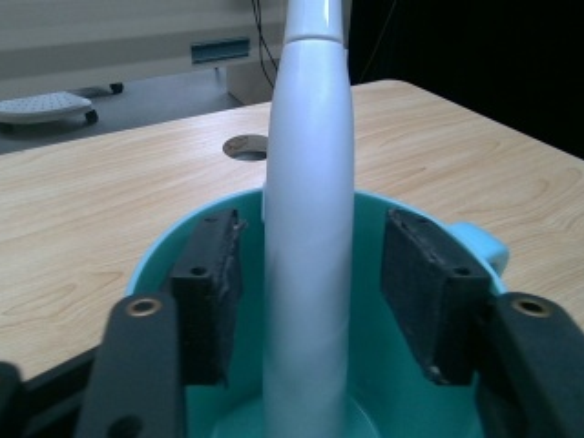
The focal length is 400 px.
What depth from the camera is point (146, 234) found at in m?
0.253

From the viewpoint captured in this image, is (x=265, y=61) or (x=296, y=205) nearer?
(x=296, y=205)

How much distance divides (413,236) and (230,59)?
141.1cm

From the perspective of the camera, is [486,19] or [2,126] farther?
[2,126]

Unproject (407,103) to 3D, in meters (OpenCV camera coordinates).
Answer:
(0.127, -0.128, 0.445)

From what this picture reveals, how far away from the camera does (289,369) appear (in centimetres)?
9.3

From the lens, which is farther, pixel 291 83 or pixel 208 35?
pixel 208 35

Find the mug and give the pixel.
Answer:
(471,245)

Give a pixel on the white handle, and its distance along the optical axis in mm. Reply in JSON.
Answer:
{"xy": [307, 227], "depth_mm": 91}

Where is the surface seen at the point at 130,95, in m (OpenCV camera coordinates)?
(-0.798, -0.608, 1.908)

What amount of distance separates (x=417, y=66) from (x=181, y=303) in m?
1.220

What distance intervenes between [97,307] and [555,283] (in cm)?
26.0

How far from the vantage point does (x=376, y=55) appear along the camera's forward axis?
126.6 centimetres

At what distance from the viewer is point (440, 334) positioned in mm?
75

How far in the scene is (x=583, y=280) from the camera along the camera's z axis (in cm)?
24.1

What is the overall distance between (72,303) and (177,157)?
161 mm

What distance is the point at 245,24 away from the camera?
1.324m

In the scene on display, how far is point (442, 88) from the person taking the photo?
42.89 inches

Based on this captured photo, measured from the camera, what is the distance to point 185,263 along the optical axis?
0.073 m
